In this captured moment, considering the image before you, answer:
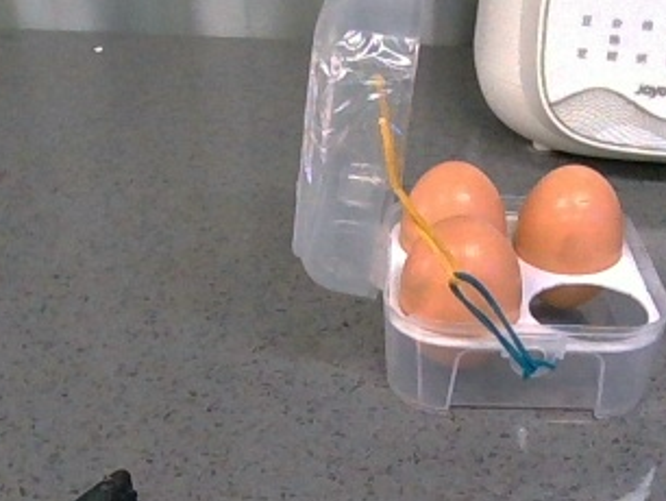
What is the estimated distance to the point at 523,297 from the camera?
11.80 inches

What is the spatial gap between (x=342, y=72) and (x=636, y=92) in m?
0.252

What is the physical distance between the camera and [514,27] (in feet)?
1.560

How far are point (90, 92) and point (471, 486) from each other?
444mm

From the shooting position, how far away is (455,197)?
0.324 m

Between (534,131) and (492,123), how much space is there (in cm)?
7.4

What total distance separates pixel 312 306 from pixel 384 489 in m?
0.113

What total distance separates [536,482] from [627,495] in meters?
0.030

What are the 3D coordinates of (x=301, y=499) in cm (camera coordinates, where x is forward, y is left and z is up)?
(26.8, 1.0, -7.8)

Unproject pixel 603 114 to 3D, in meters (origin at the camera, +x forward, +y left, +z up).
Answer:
(0.460, -0.145, 0.073)

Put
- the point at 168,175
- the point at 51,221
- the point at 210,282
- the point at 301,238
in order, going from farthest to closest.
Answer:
the point at 168,175 > the point at 51,221 > the point at 210,282 > the point at 301,238

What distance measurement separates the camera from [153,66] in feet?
2.224

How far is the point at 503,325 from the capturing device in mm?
282

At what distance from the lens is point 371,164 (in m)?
0.271

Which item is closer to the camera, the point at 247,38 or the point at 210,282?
the point at 210,282

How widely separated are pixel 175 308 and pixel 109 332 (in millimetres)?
29

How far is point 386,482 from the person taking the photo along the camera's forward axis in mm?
274

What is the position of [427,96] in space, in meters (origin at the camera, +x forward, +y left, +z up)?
(0.617, -0.067, 0.107)

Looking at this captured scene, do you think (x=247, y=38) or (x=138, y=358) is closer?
(x=138, y=358)

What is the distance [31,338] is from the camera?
35.0 centimetres

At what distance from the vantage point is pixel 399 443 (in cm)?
29.1

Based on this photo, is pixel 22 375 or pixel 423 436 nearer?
pixel 423 436

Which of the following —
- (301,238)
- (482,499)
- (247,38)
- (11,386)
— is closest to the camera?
(482,499)
